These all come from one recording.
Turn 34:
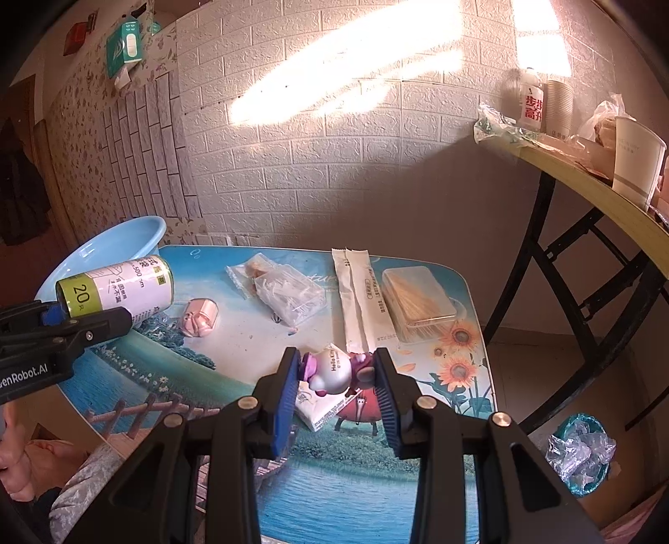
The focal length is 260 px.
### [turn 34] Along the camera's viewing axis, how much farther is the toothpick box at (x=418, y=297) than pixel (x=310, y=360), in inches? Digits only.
5.7

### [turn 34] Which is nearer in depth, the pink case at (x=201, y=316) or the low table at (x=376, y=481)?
low table

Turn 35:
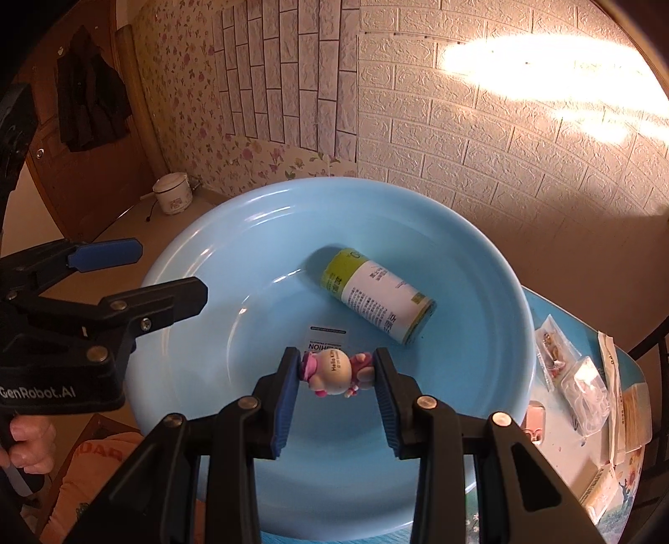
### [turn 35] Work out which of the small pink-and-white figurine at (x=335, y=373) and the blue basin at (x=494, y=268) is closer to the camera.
small pink-and-white figurine

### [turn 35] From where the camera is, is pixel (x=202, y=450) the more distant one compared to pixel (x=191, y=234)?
no

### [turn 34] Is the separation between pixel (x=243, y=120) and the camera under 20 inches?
no

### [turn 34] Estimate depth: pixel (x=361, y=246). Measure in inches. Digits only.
30.8

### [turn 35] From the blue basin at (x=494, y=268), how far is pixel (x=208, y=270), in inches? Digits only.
8.6

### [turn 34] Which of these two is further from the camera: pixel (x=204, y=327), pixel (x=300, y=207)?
pixel (x=300, y=207)

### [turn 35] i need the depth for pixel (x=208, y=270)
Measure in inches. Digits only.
7.5

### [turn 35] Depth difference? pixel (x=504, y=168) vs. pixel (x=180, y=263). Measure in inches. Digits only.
11.4

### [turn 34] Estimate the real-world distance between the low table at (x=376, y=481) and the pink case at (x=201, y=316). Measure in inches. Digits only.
9.0

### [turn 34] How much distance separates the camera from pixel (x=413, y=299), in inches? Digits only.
10.0

